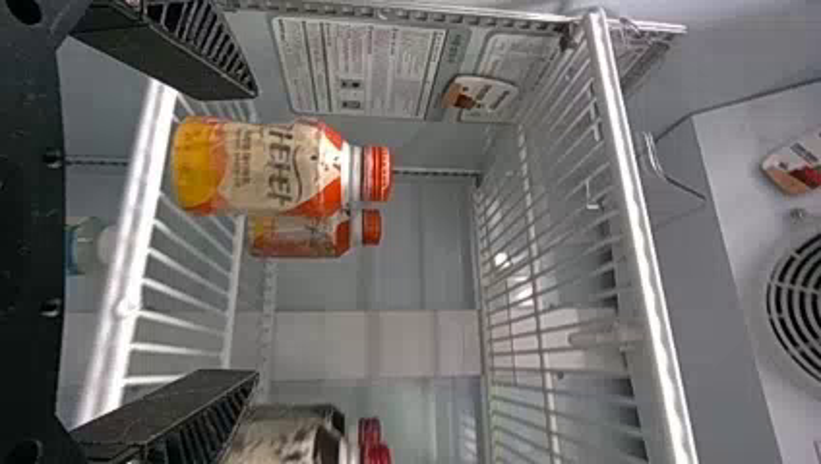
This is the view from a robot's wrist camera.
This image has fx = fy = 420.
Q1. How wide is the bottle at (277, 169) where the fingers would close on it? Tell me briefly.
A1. 5.4 centimetres or so.

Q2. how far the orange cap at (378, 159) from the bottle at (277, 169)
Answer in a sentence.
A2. I get 6.2 centimetres.

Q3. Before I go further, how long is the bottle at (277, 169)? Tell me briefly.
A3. 12.6 centimetres or so.

